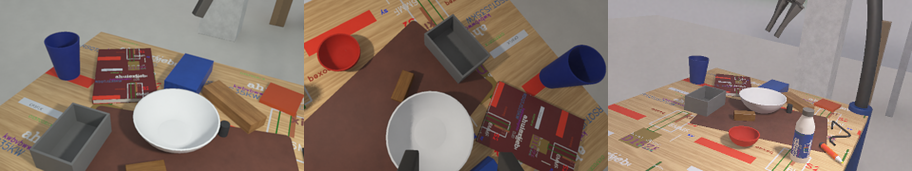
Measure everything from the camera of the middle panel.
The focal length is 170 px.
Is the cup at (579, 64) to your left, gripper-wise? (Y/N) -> N.
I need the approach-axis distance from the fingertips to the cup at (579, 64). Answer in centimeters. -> Roughly 28.5 cm.
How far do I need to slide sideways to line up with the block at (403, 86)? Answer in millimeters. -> Left: 99 mm.
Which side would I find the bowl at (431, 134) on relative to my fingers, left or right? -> Left.
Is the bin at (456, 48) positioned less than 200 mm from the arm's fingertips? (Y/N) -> N.
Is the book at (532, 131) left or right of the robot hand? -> Right.
